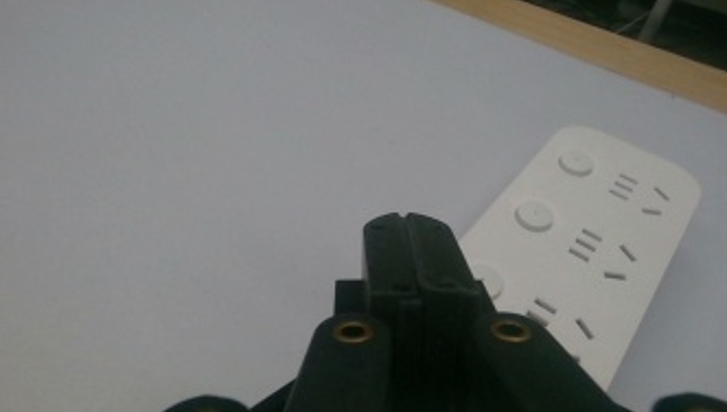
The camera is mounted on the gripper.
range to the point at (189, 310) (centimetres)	19.3
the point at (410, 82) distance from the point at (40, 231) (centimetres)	22.6
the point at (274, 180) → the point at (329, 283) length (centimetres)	7.0
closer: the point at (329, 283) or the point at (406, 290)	point at (406, 290)
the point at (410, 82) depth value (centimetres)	31.5
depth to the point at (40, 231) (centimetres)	21.7
